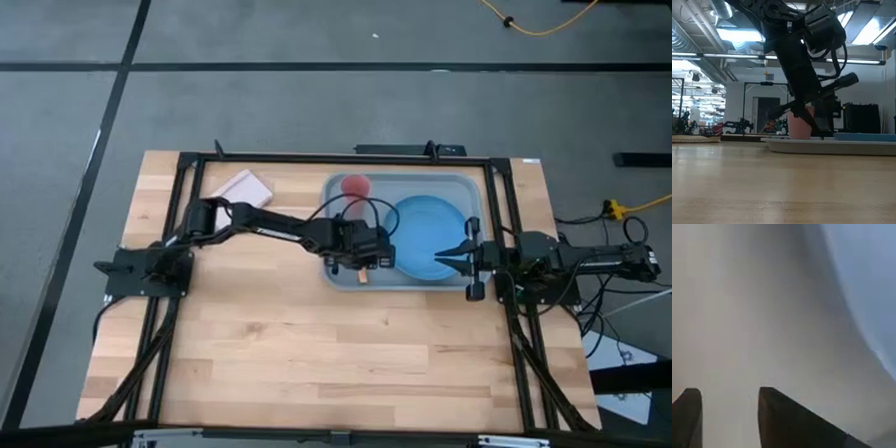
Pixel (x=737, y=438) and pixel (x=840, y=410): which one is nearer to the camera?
Pixel (x=737, y=438).
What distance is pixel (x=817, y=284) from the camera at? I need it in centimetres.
Around 12.4 cm.
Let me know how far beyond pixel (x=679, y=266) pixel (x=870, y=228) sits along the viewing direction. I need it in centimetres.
Around 3.8 cm.
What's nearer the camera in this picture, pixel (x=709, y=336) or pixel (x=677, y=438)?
Pixel (x=677, y=438).
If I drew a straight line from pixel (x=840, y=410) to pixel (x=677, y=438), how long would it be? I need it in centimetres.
Around 8.2 cm.
